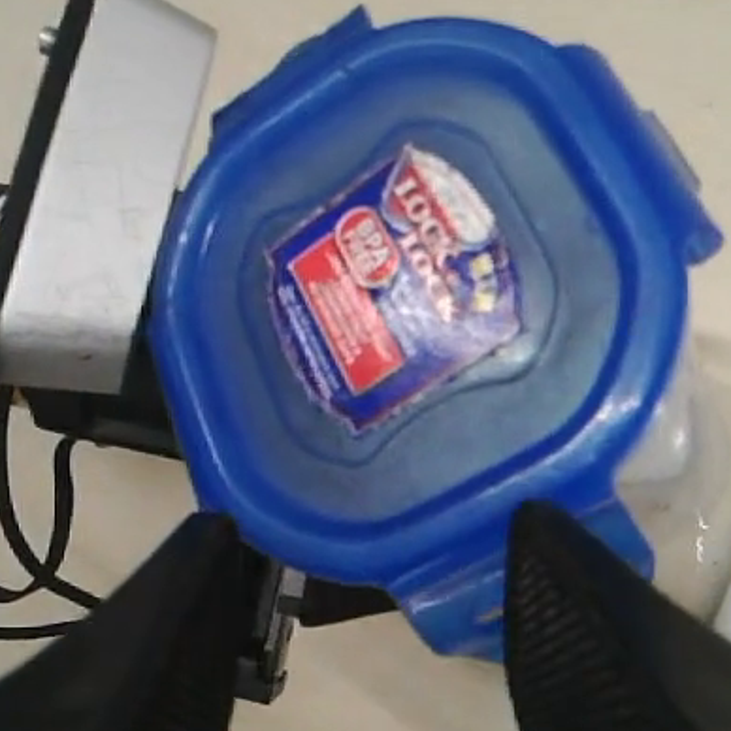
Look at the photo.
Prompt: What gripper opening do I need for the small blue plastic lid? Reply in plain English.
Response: Around 7.9cm across.

